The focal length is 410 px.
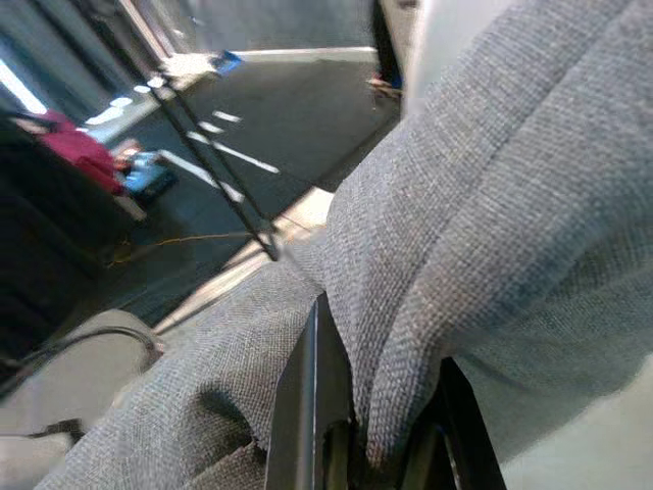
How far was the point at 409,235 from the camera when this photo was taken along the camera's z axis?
2.52 inches

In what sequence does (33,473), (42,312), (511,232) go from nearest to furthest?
1. (511,232)
2. (33,473)
3. (42,312)

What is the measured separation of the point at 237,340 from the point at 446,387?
0.062 meters

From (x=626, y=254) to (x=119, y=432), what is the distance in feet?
0.403

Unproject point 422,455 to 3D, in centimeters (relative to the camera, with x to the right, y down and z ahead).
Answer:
(1.4, 3.3, 6.4)

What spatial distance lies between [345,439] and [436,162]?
4.5 centimetres

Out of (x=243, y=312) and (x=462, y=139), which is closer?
(x=462, y=139)

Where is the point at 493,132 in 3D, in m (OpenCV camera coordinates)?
(0.024, -0.016, 0.061)

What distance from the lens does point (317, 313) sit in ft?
0.267

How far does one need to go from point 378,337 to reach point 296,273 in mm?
67

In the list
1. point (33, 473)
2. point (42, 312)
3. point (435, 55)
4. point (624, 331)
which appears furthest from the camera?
point (42, 312)

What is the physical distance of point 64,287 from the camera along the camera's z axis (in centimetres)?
94.8

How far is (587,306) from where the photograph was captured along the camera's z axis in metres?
0.086

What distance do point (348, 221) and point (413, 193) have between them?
0.018 m

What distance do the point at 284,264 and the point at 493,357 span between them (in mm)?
69

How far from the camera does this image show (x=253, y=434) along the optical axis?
0.321 ft

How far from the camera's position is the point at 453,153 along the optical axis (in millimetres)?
64

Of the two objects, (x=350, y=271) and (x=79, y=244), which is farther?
(x=79, y=244)

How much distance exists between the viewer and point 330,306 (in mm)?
81

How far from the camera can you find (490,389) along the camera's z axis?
115 mm

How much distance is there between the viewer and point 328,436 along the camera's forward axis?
0.064 m

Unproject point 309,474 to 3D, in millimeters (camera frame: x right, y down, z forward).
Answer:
(-3, 34, 60)

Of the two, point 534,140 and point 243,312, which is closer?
point 534,140
